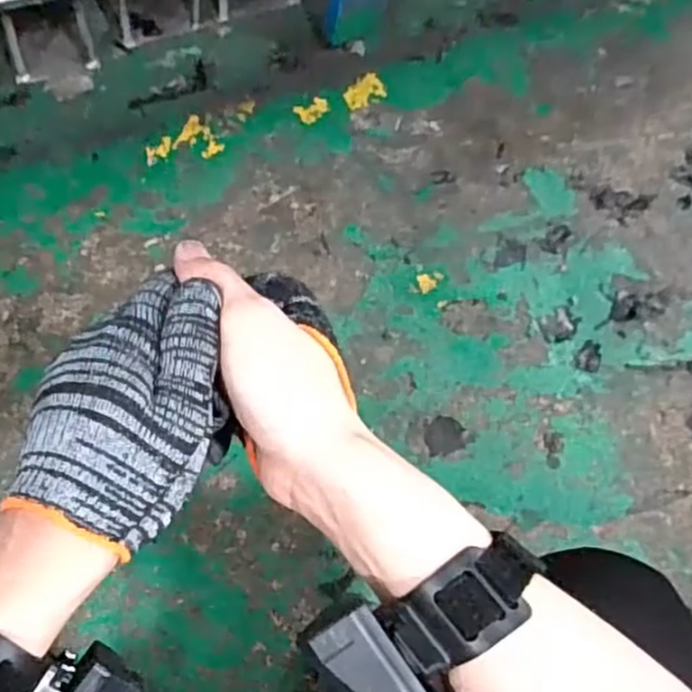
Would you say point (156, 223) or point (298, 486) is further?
point (156, 223)

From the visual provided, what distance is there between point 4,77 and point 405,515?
1.06 meters

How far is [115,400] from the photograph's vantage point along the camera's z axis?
0.27m

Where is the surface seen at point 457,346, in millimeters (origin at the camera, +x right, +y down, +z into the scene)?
(143, 9, 990)

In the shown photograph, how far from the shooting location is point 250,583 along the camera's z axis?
0.79 meters

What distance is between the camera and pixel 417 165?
1.13m

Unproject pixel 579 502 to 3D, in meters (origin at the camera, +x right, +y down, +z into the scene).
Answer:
(0.285, 0.204, 0.908)

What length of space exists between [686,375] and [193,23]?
0.92m

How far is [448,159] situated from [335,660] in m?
0.97

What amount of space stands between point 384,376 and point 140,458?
68.6 cm

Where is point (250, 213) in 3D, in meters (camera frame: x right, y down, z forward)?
(-0.146, -0.187, 1.030)

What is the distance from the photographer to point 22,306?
2.932ft

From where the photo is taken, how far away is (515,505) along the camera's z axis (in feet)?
2.95

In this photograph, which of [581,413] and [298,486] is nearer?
[298,486]

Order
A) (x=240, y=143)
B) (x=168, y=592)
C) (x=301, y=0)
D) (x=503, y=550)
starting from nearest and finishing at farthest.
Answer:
1. (x=503, y=550)
2. (x=168, y=592)
3. (x=240, y=143)
4. (x=301, y=0)

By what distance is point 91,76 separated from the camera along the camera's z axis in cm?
110.1

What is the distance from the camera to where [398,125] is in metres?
1.16

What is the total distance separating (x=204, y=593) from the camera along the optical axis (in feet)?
2.54

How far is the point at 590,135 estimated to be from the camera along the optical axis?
1.23 m

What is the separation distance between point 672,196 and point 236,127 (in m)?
0.67

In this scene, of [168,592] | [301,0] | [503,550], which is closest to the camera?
[503,550]

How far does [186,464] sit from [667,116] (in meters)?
1.22
